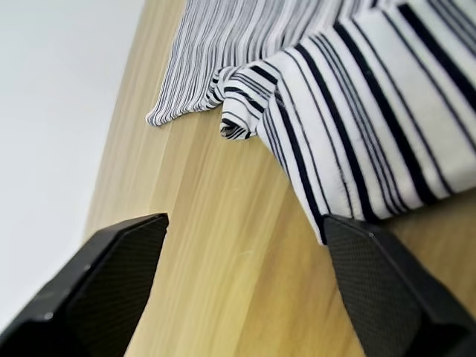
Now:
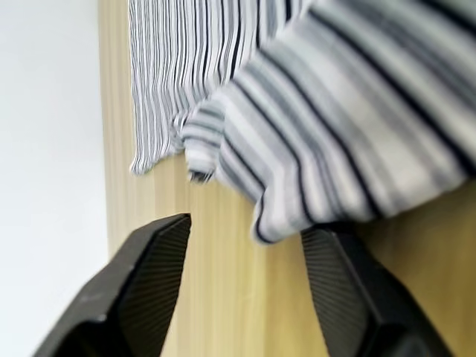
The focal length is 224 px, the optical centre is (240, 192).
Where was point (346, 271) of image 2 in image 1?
on the gripper
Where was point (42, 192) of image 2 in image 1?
[56, 116]
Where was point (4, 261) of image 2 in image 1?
out of view
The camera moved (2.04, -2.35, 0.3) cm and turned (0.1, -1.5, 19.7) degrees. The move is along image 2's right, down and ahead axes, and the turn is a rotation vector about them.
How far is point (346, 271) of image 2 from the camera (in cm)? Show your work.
Match in image 1: it moves with the camera, so can't triangulate
Depth ≈ 6.1 cm
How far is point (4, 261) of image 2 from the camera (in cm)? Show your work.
Match in image 1: out of view, so can't triangulate
Depth ≈ 51.9 cm
